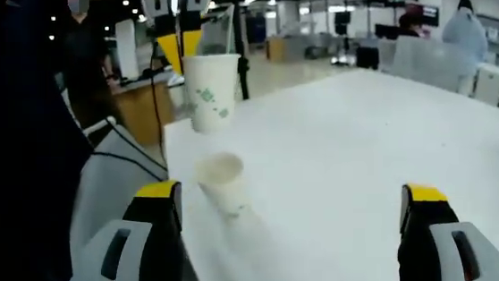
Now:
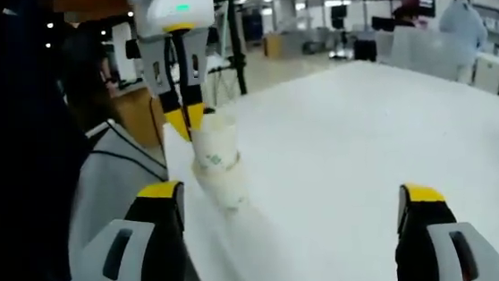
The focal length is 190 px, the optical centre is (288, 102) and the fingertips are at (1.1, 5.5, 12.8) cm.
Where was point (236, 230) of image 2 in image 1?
[237, 235]
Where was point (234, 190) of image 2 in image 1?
[236, 197]
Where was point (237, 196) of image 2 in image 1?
[238, 203]
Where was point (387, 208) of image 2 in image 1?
[389, 214]
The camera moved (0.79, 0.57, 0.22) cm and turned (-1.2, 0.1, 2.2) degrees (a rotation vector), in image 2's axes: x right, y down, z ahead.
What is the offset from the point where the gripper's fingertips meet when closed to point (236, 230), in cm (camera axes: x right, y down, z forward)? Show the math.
In image 1: (237, 235)
Lens distortion: too large to triangulate
Depth by eye: about 23.5 cm
Right of the camera: about -8.1 cm
Down from the camera: about 19.8 cm
Offset = (right, down, depth) - fingertips = (-8.1, 19.8, 23.5) - (1.1, 5.5, 12.8) = (-9.2, 14.3, 10.7) cm
Would closing now pinch that exact spot? no
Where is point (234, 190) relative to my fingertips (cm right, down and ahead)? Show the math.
In image 1: (236, 197)
Lens distortion: too large to triangulate
Depth by eye: about 23.5 cm
Right of the camera: about -7.5 cm
Down from the camera: about 12.2 cm
Offset = (right, down, depth) - fingertips = (-7.5, 12.2, 23.5) - (1.1, 5.5, 12.8) = (-8.6, 6.7, 10.7) cm
Would closing now pinch that exact spot? no
